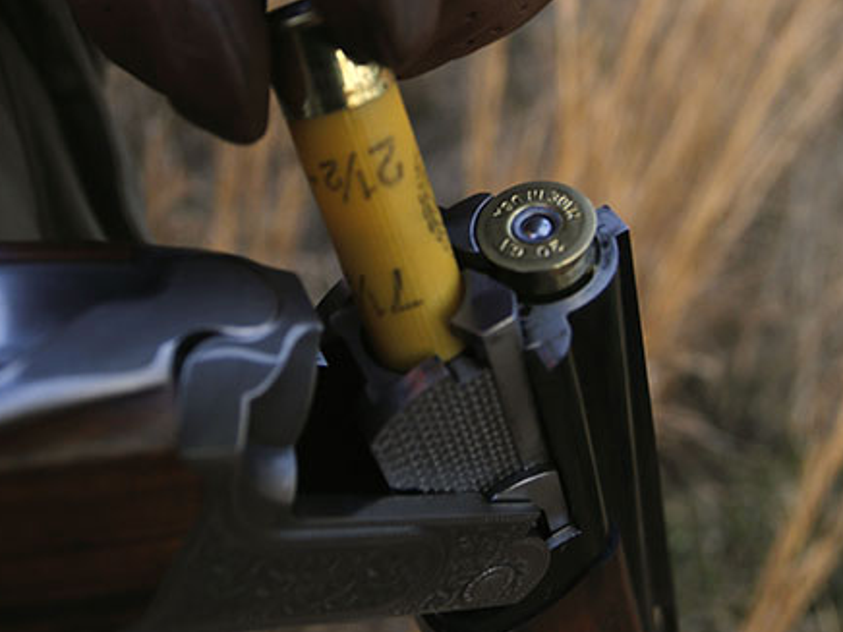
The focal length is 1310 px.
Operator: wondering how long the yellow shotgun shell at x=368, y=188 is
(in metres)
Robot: roughly 0.060 metres
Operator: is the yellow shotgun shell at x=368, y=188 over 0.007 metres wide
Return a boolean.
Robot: true
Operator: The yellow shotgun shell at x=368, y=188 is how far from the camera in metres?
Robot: roughly 0.204 metres
